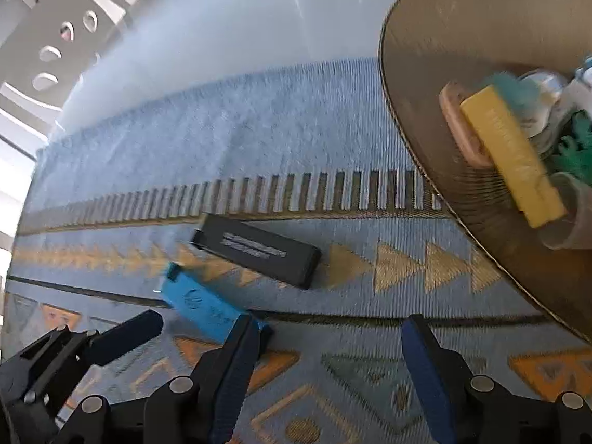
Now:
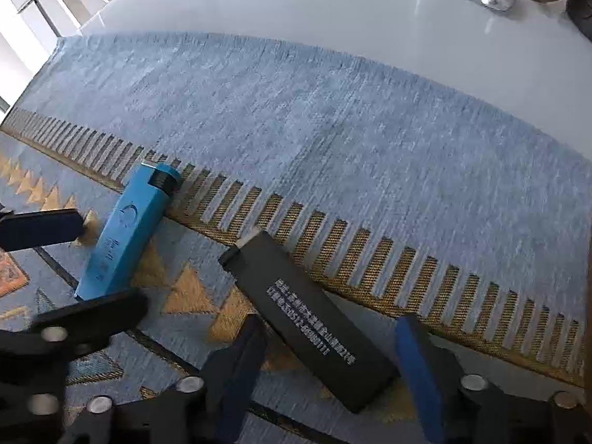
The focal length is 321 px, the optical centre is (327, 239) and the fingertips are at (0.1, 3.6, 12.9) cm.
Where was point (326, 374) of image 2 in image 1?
[275, 271]
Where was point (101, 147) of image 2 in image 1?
[104, 206]
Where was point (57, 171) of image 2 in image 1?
[78, 236]
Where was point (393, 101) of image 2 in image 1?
[274, 91]
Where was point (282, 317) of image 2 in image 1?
[234, 252]
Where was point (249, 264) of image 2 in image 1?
[207, 235]
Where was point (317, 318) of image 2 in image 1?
[255, 242]
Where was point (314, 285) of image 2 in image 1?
[250, 218]
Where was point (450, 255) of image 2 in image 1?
[336, 165]
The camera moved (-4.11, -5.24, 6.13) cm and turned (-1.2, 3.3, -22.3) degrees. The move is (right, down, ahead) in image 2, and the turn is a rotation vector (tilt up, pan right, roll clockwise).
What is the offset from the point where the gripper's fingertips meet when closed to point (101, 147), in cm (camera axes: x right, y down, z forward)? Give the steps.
In image 1: (104, 206)
Lens distortion: too large to triangulate
Estimated depth ≈ 16.1 cm
Right of the camera ≈ -14.4 cm
Down from the camera ≈ -5.9 cm
From the fingertips = (right, down, depth) - fingertips = (-14.4, -5.9, 16.1) - (0.1, 3.6, 12.9) = (-14.5, -9.5, 3.2) cm
Would the fingertips close on that exact spot? no
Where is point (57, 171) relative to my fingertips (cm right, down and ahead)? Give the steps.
In image 1: (78, 236)
Lens distortion: too large to triangulate
Estimated depth ≈ 15.9 cm
Right of the camera ≈ -18.6 cm
Down from the camera ≈ -4.7 cm
From the fingertips = (right, down, depth) - fingertips = (-18.6, -4.7, 15.9) - (0.1, 3.6, 12.9) = (-18.7, -8.3, 3.0) cm
Would the fingertips close on that exact spot? no
